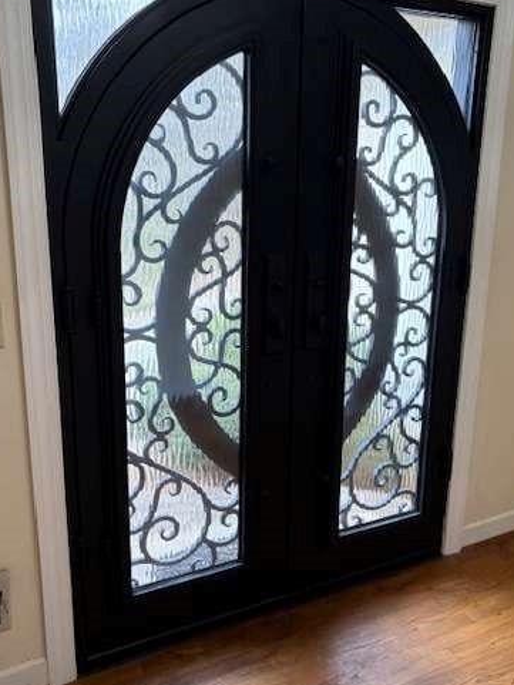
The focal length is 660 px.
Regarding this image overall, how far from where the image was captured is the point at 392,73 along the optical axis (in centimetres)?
203

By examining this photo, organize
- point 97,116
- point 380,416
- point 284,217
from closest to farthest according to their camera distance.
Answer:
point 97,116 < point 284,217 < point 380,416

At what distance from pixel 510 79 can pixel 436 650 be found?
6.24ft

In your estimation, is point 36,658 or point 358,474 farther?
point 358,474

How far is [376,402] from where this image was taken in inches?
92.4

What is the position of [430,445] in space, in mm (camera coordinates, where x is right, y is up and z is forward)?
(652, -384, 2473)

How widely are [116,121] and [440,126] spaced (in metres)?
1.08

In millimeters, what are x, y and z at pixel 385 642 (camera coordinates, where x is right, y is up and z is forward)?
(417, -978, 2147)

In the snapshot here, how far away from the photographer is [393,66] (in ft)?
6.65

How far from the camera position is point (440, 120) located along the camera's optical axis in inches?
85.0

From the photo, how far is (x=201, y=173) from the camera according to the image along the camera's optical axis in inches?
72.5

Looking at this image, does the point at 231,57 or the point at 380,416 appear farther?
the point at 380,416

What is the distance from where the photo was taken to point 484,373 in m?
2.52

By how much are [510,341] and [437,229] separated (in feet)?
1.93

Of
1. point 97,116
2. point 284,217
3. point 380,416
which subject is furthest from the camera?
point 380,416

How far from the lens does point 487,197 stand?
2.30 m

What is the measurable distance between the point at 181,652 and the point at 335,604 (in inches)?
22.6

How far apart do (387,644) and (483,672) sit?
30 cm

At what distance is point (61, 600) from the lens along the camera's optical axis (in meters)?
1.91

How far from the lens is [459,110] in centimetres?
219

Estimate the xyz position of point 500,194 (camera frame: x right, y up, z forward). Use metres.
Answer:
(0.87, 0.53, 2.34)

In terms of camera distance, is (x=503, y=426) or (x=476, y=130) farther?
(x=503, y=426)

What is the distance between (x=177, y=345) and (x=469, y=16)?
142 centimetres
